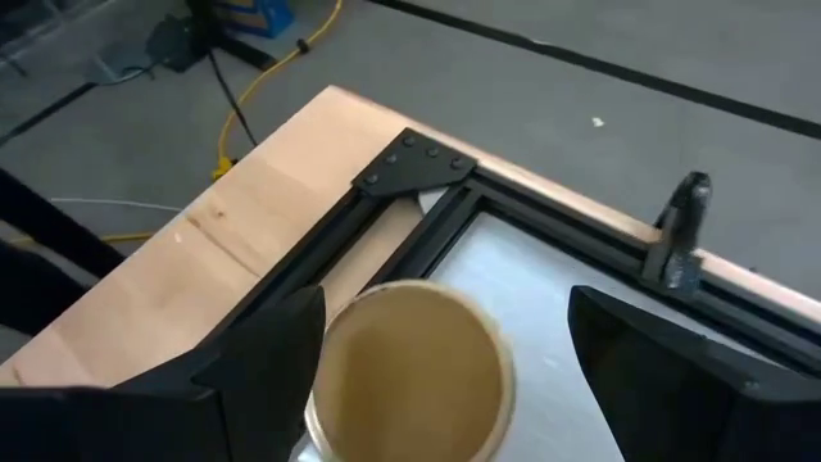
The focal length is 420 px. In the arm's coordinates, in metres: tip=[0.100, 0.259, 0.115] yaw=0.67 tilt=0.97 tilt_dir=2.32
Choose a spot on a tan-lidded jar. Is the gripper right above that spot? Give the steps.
Tan-lidded jar: pixel (408, 374)
Where the gripper would land: (454, 325)
Offset right in the picture: about -0.014 m
Offset up in the picture: about -0.012 m
Picture right, in the arm's axes = (cos(yaw), sin(yaw)) = (cos(0.67), sin(0.67)) = (0.784, 0.621)
Picture up, in the arm's axes = (-sin(yaw), cos(yaw)) = (-0.621, 0.784)
Move = offset right * picture right + offset up * picture up = -0.014 * (0.784, 0.621) + (-0.012) * (-0.621, 0.784) = (-0.004, -0.018) m
Target = tip + move = (0.100, 0.259) + (-0.004, -0.018) = (0.096, 0.241) m
Distance to move = sqrt((-0.004)^2 + (-0.018)^2) = 0.018 m
Lined up (within 0.02 m)? 0.018 < 0.02, so yes
